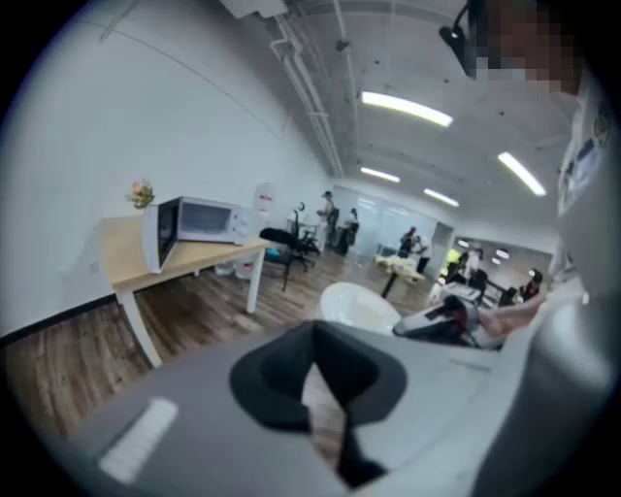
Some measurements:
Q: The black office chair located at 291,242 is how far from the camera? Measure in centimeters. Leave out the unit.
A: 172.0
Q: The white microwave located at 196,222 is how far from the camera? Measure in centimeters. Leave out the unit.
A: 71.3
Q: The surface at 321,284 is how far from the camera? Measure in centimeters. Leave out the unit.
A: 230.8
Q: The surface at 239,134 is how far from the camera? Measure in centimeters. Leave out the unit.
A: 141.5
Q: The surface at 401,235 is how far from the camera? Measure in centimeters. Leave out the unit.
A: 463.6
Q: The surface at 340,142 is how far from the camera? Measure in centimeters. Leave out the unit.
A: 338.6
